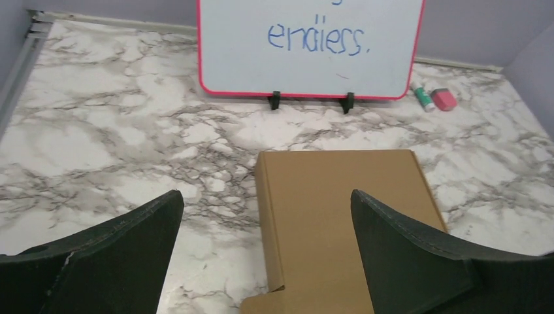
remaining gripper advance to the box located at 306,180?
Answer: 150 millimetres
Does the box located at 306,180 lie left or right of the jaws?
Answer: right
